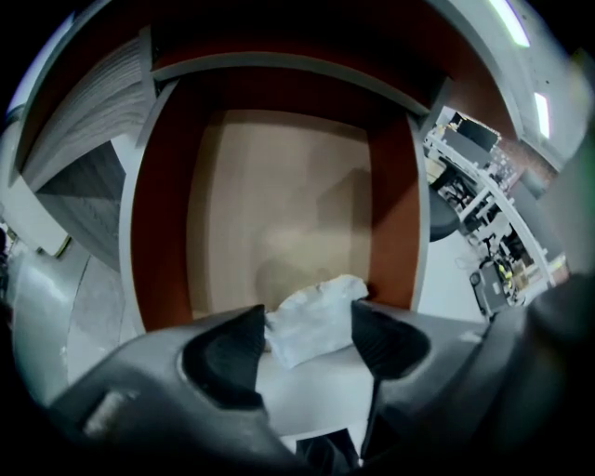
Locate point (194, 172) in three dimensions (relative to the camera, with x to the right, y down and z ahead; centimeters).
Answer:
(-9.4, -5.5, 9.9)

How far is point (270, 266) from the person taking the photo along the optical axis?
0.376ft

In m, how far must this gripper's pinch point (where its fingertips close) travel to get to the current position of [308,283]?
0.016

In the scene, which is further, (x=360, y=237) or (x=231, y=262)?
(x=360, y=237)

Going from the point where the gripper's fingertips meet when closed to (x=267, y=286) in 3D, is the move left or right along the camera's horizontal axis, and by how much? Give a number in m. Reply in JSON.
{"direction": "left", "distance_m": 0.038}

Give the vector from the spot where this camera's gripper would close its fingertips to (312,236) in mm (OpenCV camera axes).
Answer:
(1, -52, 11)

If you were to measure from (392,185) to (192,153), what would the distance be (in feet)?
0.571

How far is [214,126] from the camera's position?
0.101 m

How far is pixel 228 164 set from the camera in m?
0.106

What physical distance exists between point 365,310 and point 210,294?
121 mm

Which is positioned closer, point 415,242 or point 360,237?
point 415,242

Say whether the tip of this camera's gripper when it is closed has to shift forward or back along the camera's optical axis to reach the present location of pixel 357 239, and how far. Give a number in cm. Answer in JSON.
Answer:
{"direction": "forward", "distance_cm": 2.0}

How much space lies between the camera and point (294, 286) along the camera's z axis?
0.388 ft

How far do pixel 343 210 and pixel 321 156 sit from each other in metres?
0.056

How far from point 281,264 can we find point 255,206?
0.174 feet

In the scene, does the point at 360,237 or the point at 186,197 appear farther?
the point at 360,237

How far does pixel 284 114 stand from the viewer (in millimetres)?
113

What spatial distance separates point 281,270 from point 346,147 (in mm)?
136

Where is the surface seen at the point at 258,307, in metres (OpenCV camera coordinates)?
(-0.029, 0.048, 0.084)

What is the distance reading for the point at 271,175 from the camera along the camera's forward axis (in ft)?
0.373

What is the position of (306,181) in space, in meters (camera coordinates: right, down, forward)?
(0.003, -0.048, 0.120)

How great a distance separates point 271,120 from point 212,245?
0.420ft

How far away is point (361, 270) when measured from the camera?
13.2cm

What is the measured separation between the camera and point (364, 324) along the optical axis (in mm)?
69

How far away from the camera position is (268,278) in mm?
114
